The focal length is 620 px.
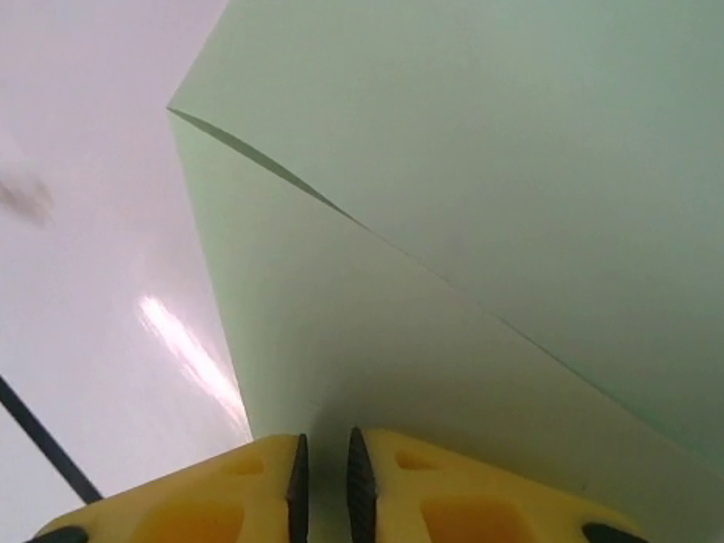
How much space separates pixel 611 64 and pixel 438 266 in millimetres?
36

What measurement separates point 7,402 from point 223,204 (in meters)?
0.058

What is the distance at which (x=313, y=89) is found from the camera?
93 mm

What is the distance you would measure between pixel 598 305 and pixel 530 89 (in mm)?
32

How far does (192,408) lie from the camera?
103 mm

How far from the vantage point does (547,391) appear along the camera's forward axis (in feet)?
0.302

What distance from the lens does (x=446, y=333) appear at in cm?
9.5

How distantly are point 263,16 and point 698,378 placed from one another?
0.267 feet

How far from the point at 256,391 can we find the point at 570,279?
0.053 m

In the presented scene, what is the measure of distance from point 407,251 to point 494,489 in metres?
0.035

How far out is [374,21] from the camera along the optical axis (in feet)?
0.295

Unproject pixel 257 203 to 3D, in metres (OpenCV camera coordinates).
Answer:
(-0.017, -0.011, 0.099)

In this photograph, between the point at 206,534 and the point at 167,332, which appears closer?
the point at 206,534

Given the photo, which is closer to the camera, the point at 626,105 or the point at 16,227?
the point at 626,105

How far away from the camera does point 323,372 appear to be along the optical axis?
0.333 ft

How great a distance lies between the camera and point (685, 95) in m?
0.082

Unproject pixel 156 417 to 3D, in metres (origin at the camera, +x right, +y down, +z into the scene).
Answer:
(-0.035, 0.025, 0.105)

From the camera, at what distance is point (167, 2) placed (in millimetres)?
97

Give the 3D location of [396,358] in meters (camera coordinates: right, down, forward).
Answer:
(0.005, 0.014, 0.098)

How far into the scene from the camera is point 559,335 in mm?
89

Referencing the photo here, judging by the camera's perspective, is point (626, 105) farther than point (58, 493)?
No
